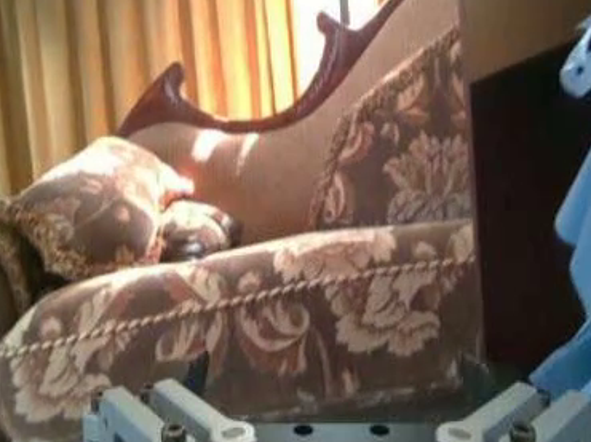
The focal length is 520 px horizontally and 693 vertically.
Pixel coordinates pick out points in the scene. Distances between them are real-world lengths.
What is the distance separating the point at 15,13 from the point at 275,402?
2.240 meters

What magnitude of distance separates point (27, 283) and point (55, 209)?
12.7cm

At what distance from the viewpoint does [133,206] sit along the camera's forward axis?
1244 mm

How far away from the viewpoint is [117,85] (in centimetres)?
252.0

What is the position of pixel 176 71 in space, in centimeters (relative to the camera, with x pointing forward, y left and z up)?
(191.4, 44.0, 41.9)

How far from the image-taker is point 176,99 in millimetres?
1910

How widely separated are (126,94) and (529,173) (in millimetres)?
2302

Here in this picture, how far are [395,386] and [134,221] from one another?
67.1 centimetres

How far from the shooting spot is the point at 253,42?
246.1cm

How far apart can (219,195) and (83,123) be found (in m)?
1.132

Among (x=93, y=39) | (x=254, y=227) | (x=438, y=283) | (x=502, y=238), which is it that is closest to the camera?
(x=502, y=238)

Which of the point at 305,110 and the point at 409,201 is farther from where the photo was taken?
the point at 305,110

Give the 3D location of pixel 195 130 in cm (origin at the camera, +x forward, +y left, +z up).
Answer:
(187.5, 36.0, 24.9)

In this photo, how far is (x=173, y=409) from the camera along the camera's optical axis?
0.487 feet

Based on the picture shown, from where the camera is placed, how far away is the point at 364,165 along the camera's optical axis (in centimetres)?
150.8

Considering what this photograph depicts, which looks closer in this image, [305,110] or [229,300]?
[229,300]

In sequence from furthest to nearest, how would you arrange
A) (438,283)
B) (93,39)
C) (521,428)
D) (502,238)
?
1. (93,39)
2. (438,283)
3. (502,238)
4. (521,428)

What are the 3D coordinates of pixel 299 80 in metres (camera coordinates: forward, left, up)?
(2.411, -0.020, 0.494)

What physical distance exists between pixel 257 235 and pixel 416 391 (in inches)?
34.72

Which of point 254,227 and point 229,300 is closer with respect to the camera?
point 229,300

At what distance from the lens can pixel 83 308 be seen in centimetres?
99.5

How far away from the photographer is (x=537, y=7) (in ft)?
1.360

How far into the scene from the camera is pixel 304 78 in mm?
2400
